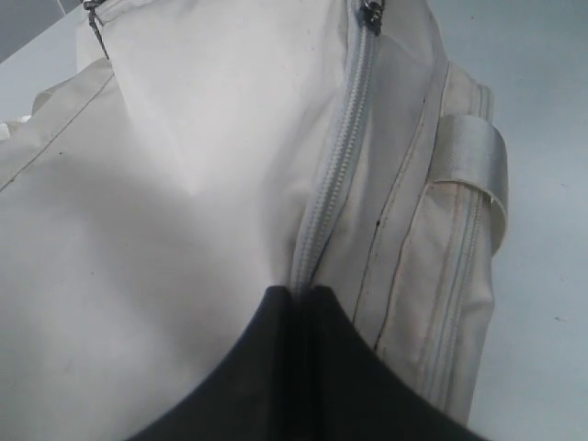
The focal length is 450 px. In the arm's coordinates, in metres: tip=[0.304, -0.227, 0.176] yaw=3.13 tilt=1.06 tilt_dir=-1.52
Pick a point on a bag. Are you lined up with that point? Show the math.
Bag: at (195, 133)
Spot straight below the gripper: (317, 409)
Offset right in the picture ~ -0.057 m
Offset up in the picture ~ 0.125 m
Picture right, in the arm's axes = (cos(yaw), sin(yaw)) = (cos(3.13), sin(3.13)) = (-1.000, 0.012)
Picture up, in the arm's axes = (-sin(yaw), cos(yaw)) = (-0.012, -1.000)
Move = offset right * picture right + offset up * picture up = -0.057 * (-1.000, 0.012) + 0.125 * (-0.012, -1.000) = (0.056, -0.126) m
New position = tip + move = (0.304, -0.227) + (0.056, -0.126) = (0.360, -0.353) m
Length of the move = sqrt(0.056**2 + (-0.126)**2) = 0.138 m
Lined up (within 0.02 m)? 0.138 >= 0.02, so no
